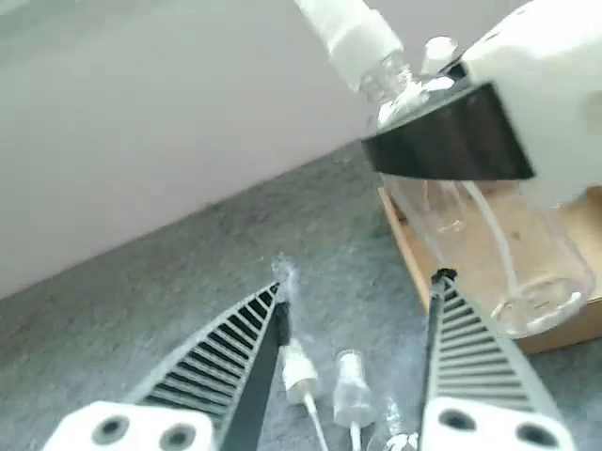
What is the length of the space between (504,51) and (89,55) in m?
0.40

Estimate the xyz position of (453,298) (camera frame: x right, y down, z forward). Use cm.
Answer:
(4.1, 2.0, 11.4)

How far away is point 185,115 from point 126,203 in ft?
0.39

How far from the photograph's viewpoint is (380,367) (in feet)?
0.88

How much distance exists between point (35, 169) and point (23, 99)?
2.76 inches

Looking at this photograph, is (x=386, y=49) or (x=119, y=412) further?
(x=386, y=49)

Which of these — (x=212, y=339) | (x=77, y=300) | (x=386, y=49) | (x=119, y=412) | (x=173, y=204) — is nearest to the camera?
(x=119, y=412)

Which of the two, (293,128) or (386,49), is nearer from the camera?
(386,49)

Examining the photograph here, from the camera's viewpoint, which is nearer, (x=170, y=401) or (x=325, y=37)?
(x=170, y=401)

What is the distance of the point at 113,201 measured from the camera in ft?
1.51

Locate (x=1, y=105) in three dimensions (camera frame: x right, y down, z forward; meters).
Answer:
(-0.271, -0.108, 0.383)

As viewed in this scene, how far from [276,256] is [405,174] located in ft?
0.88

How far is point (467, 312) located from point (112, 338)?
34.5cm

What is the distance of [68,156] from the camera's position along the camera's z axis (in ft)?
1.39

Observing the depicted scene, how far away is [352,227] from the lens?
37.8 cm

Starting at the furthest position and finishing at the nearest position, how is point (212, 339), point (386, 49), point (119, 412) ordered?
point (386, 49) > point (212, 339) > point (119, 412)

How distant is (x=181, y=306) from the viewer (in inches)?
14.73

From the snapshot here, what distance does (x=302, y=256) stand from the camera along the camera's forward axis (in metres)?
0.37

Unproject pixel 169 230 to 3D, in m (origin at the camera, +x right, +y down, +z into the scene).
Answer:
(-0.146, 0.007, 0.475)

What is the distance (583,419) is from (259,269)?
0.25m

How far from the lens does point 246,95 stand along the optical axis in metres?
0.44

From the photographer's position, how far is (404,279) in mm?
315

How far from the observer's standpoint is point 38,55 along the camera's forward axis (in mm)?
371
